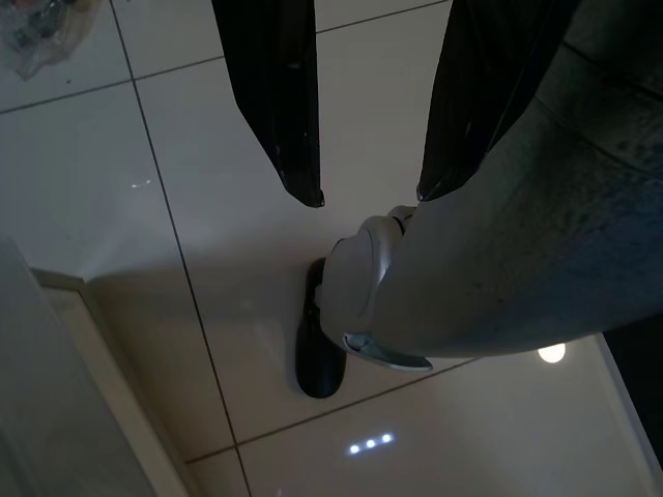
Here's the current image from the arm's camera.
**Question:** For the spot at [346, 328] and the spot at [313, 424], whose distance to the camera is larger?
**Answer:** The spot at [313, 424], it's more distant.

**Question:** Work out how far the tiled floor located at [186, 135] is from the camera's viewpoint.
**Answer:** Roughly 596mm from the viewpoint.

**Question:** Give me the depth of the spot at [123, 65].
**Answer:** Close to 588mm.

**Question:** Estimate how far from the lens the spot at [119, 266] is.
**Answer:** Roughly 571mm.

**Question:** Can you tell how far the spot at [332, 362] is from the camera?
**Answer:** It's roughly 582mm from the lens.

